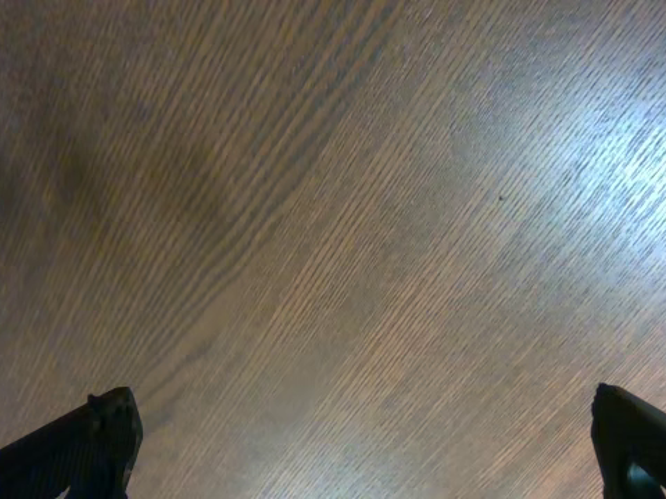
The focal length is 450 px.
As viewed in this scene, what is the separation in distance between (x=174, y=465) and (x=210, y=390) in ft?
0.192

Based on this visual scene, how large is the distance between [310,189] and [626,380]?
0.680ft

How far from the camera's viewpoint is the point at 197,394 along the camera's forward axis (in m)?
0.246

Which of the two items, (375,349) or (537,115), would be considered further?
(375,349)

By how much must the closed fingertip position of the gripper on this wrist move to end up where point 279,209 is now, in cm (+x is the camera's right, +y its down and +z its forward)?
(-2.9, -5.3, 11.5)

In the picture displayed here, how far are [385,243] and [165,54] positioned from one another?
0.124m

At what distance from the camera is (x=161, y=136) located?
0.198 m

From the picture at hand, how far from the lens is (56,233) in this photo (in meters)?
0.214

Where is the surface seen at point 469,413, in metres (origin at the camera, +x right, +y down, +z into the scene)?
(0.078, 0.094, 0.252)

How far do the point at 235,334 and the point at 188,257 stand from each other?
47 millimetres

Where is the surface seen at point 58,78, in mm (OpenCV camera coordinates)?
(-113, -71, 190)

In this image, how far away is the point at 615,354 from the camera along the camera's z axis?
23.8 centimetres

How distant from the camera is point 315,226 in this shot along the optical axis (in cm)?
21.2

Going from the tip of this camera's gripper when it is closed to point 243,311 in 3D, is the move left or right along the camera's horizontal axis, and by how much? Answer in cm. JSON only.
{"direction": "left", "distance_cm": 4.9}

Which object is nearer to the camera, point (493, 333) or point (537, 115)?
point (537, 115)

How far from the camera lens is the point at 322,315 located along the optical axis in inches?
9.02

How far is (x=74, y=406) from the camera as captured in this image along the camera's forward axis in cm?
24.9

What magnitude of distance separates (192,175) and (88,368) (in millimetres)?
121

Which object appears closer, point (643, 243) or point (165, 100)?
point (165, 100)

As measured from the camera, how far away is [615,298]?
22.6cm

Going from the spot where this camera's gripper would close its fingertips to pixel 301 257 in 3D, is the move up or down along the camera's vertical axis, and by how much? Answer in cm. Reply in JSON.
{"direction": "up", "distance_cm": 3.1}

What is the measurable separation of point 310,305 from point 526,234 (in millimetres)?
112

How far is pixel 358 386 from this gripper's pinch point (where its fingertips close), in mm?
155

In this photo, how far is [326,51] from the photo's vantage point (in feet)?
0.608

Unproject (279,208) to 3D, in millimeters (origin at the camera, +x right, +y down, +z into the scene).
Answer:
(-24, -19, 209)
